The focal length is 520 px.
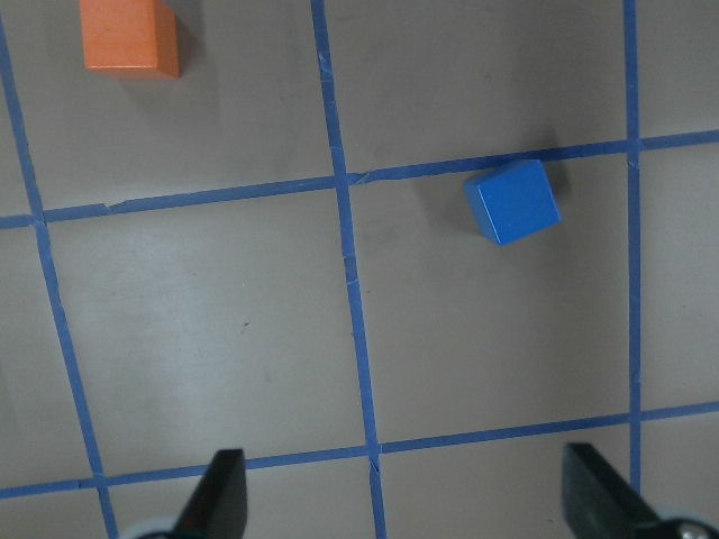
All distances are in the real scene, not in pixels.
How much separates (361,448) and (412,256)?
0.590ft

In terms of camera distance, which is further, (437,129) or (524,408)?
(524,408)

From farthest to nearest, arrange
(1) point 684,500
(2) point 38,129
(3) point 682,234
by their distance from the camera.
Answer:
(1) point 684,500
(3) point 682,234
(2) point 38,129

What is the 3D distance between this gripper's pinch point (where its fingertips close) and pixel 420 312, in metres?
0.29

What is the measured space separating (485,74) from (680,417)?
349 millimetres

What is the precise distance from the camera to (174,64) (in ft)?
1.28

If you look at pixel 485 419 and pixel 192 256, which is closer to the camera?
pixel 192 256

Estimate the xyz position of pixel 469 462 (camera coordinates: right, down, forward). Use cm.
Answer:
(9.7, 17.5, 47.3)

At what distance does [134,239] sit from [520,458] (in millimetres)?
386

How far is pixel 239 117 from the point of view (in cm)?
40.9

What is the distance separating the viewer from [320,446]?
0.47 meters

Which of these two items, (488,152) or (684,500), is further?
(684,500)

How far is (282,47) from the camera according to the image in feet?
1.31

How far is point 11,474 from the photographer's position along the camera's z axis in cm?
46.4

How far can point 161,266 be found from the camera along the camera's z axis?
0.43 meters

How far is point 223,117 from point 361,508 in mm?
362

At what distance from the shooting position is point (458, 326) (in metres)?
0.45

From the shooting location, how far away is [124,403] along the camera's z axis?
1.487ft

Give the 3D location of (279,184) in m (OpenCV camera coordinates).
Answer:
(-0.066, -0.068, 0.420)

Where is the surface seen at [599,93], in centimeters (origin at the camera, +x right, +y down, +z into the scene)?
(18.8, -13.9, 41.2)

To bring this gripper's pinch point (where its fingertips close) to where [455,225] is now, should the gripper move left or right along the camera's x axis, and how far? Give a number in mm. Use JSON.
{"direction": "right", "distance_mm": 65}

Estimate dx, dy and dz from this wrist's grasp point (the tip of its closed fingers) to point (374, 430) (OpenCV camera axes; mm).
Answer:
(0, 86, 305)

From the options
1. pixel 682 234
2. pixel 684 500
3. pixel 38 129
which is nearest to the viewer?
pixel 38 129

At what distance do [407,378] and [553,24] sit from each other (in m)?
0.31

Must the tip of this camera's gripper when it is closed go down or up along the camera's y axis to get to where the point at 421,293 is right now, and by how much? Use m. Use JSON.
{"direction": "up", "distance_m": 0.037}

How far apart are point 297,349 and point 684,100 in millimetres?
375

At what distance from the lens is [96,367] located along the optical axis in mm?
446
